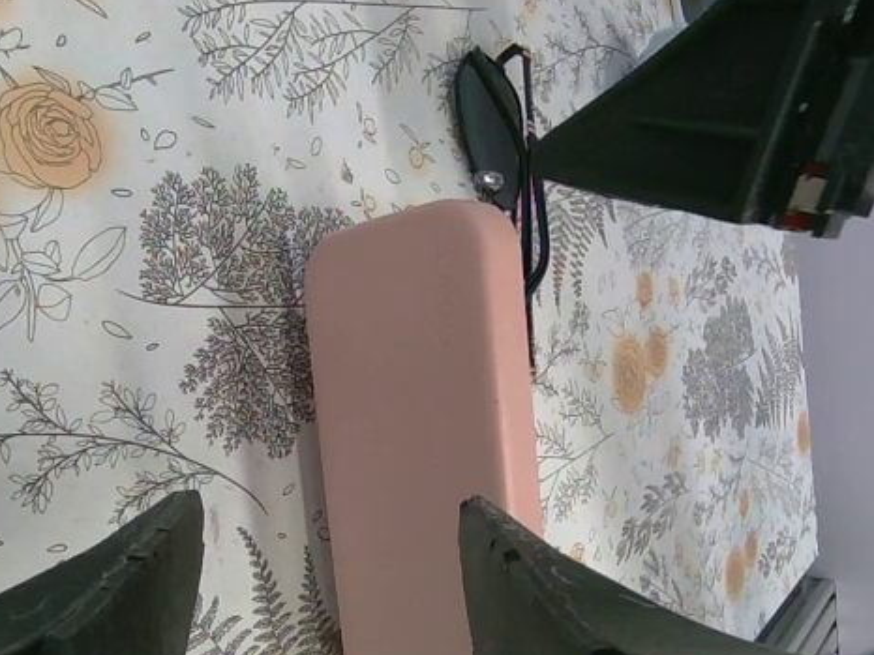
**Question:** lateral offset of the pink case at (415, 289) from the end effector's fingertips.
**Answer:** Right by 21 millimetres

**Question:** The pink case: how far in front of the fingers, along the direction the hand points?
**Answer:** Around 63 millimetres

